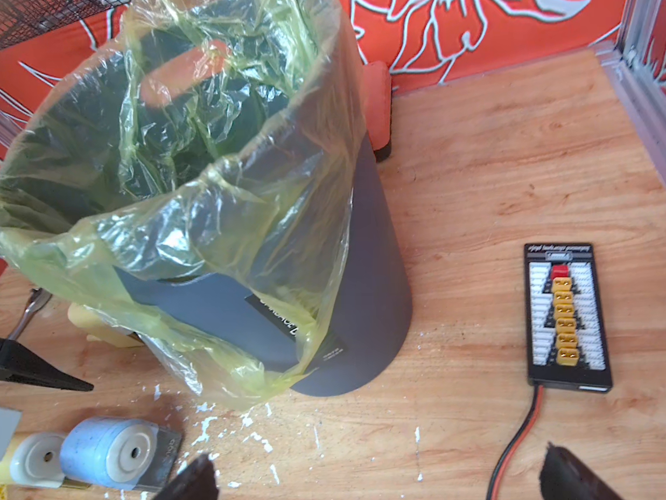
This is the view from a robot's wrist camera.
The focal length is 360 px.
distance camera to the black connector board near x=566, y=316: 31.6 cm
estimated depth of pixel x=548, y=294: 33.8 cm
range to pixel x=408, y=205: 49.5 cm
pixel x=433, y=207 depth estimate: 47.6 cm
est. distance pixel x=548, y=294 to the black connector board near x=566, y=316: 2.8 cm
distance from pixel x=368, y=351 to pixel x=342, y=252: 13.7 cm
